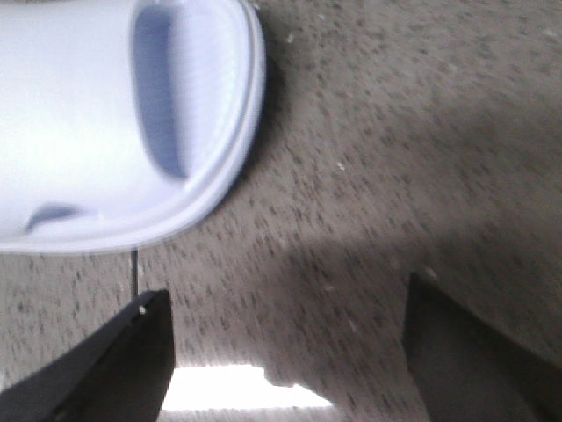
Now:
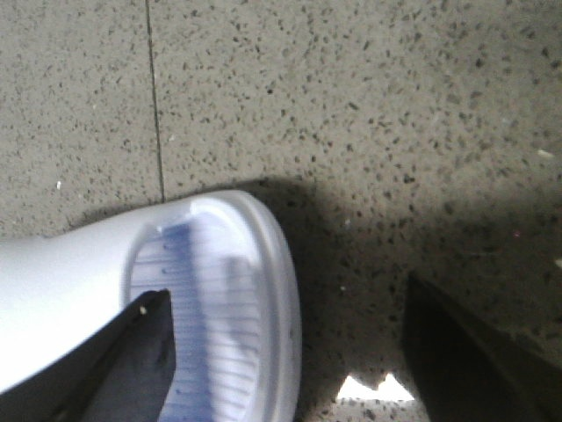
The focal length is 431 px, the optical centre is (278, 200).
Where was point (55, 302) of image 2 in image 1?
[66, 47]
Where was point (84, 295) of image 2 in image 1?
[95, 42]
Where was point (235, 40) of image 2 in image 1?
out of view
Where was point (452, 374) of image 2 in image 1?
on the gripper
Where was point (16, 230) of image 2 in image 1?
out of view
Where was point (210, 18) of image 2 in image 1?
out of view
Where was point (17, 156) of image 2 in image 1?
out of view
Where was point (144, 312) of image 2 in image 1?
on the gripper
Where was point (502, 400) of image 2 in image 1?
on the gripper
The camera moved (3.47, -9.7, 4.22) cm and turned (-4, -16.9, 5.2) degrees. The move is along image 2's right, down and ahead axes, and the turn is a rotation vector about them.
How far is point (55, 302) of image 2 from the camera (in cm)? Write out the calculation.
Match in image 1: (66, 47)
Lens distortion: small
Without the rotation = (66, 47) rotated by (4, 16.9, -5.2) degrees = (191, 42)
Parallax in y = 42 - 302 = -260 px
Pixels from centre = 42 - 200 = -158 px
Depth = (focal length * move down - pixels from centre * move ahead) / parallax = (431 * (-9.7) - (-158) * 4.22) / (-260) = (-4180.7 - (-666.76)) / (-260) = -3513.94 / (-260) = 13.5 cm
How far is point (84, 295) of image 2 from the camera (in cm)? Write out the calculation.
Match in image 1: (95, 42)
Lens distortion: small
Without the rotation = (95, 42) rotated by (4, 16.9, -5.2) degrees = (215, 32)
Parallax in y = 32 - 295 = -263 px
Pixels from centre = 32 - 200 = -168 px
Depth = (focal length * move down - pixels from centre * move ahead) / parallax = (431 * (-9.7) - (-168) * 4.22) / (-263) = (-4180.7 - (-708.96)) / (-263) = -3471.74 / (-263) = 13.2 cm
